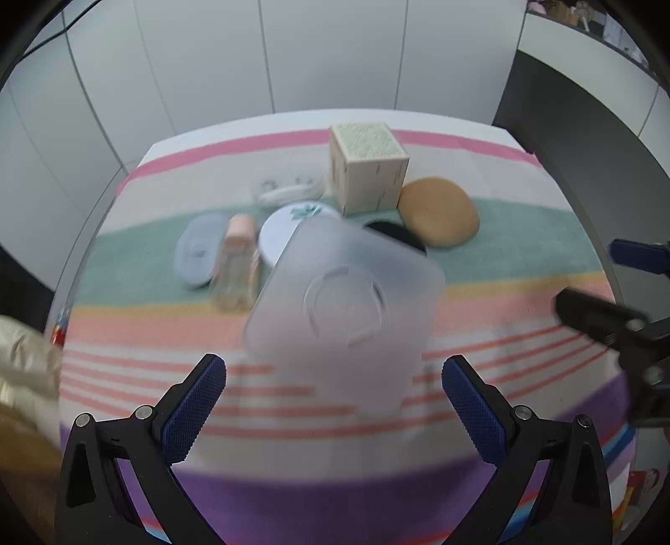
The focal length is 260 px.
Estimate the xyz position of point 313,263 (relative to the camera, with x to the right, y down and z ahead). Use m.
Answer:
(-0.009, -0.009, 0.118)

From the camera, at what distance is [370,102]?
2.559 ft

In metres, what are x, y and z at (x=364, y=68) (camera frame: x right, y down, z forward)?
(0.110, -0.743, 0.653)

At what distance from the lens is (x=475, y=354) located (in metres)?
0.134

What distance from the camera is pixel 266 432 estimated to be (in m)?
0.117

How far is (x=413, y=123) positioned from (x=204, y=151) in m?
0.245

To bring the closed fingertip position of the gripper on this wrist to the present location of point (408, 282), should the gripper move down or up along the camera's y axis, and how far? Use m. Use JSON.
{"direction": "up", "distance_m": 0.035}

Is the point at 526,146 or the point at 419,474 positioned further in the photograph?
the point at 526,146

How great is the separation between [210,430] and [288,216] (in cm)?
14.1

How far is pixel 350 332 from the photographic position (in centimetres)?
11.1

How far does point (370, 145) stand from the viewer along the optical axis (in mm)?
145

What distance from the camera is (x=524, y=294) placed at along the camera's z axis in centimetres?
15.2

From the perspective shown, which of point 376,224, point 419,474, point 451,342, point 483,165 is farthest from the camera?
point 483,165

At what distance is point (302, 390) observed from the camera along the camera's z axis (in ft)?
0.419

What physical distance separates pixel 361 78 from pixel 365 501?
1.032 meters

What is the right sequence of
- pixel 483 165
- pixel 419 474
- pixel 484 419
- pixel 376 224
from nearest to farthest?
pixel 484 419
pixel 419 474
pixel 376 224
pixel 483 165

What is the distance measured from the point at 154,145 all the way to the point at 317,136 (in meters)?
0.243

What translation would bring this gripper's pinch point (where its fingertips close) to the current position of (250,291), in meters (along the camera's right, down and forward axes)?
(-0.051, -0.030, 0.021)

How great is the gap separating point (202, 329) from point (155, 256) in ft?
0.273

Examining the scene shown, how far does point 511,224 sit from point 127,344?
0.320 m

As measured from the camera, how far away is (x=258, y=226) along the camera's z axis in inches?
7.00

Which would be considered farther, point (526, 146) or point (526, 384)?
point (526, 146)

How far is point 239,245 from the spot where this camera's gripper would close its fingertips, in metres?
0.086

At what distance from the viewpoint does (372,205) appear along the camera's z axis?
17.2 centimetres

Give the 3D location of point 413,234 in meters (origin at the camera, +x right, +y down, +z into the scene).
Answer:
(0.054, -0.033, 0.165)

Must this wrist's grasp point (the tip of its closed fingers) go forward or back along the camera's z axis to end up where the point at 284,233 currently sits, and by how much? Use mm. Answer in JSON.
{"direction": "forward", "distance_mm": 26}

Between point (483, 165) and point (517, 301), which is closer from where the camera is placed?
point (517, 301)
